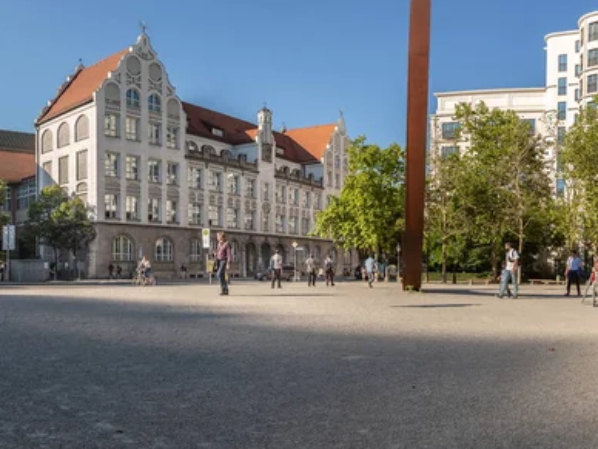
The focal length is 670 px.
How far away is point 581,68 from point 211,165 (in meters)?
43.1

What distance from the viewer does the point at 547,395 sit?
6391 mm

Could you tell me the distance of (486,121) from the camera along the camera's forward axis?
5183 centimetres

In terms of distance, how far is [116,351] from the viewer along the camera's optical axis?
892 cm

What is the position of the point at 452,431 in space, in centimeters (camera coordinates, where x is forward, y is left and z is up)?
(496, -111, -149)

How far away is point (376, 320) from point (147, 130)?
156 feet

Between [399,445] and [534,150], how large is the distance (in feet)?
152

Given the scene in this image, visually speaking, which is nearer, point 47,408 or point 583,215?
point 47,408

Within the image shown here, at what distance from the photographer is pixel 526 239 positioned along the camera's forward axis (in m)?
53.8

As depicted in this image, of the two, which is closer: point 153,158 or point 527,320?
point 527,320

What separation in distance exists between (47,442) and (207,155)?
203ft

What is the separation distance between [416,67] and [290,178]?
54.4 meters

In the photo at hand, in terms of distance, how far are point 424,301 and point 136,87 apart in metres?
43.1

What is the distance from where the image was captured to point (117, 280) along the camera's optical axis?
51535 mm

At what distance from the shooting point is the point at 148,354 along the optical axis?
867 centimetres

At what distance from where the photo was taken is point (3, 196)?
171ft

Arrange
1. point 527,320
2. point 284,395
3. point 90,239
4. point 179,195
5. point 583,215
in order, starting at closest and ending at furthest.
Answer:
1. point 284,395
2. point 527,320
3. point 583,215
4. point 90,239
5. point 179,195

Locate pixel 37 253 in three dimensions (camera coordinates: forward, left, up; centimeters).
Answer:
(5959, 2342, -262)

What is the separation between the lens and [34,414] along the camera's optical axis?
5.20 m

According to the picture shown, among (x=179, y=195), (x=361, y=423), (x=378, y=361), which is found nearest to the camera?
(x=361, y=423)

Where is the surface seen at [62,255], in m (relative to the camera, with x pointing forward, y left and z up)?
(55.49, 19.72, -2.57)

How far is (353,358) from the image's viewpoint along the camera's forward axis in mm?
8578

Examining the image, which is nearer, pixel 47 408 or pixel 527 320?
pixel 47 408
